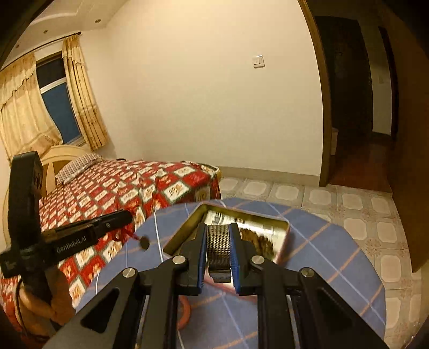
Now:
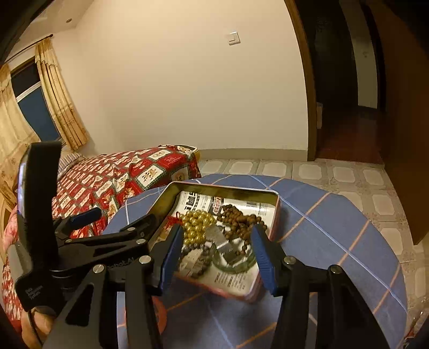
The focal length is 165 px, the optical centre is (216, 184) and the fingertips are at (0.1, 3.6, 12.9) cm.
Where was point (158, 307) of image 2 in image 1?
[184, 305]
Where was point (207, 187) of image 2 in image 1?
[231, 210]
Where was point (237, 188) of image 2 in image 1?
[256, 215]
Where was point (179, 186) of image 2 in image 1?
[208, 207]
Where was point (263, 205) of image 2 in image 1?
[276, 229]
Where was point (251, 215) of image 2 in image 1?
[266, 236]
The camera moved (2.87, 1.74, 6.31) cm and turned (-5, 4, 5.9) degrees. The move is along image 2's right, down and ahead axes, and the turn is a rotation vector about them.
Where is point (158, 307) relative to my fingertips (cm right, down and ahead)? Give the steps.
In image 1: (184, 305)
Lens distortion: too large to triangulate
Estimated depth: about 17.0 cm
Right of the camera: about -8.0 cm
Down from the camera: about 16.8 cm
Offset = (right, down, depth) - fingertips = (-8.0, 16.8, 17.0) - (0.1, 3.6, 12.9) = (-8.1, 13.2, 4.1) cm
Is that point where the fingertips would close? no
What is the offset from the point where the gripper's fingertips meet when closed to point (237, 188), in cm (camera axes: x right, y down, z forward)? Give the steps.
In image 1: (256, 215)
Lens distortion: too large to triangulate
Estimated depth: about 24.9 cm
Right of the camera = (x - centre x) * depth / focal length = (237 - 216) * 24.9 / 165 = 3.2 cm
Down from the camera = (y - centre y) * depth / focal length = (188 - 184) * 24.9 / 165 = 0.6 cm
Offset = (right, down, depth) - fingertips = (3.2, 0.6, 24.9) - (0.1, 3.6, 12.9) = (3.1, -3.0, 12.0) cm
Is that point where the fingertips would close? no
